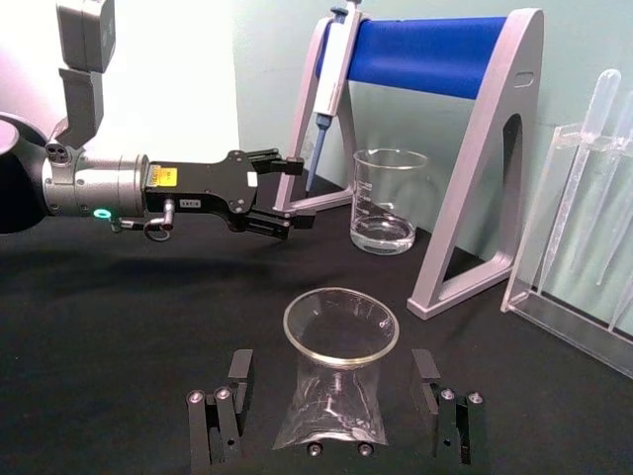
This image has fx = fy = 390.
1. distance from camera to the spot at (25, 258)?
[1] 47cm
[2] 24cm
[1] 47cm
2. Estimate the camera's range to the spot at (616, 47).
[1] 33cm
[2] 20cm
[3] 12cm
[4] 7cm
[1] 33cm
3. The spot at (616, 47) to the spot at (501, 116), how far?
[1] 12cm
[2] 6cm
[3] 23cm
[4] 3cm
[1] 12cm
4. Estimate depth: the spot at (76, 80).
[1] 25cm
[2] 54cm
[1] 25cm
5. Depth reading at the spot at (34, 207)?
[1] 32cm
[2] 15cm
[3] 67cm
[1] 32cm
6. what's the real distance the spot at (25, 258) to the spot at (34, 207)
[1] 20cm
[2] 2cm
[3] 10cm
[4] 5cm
[1] 20cm
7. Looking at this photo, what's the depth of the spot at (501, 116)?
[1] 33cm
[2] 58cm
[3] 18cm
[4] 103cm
[1] 33cm
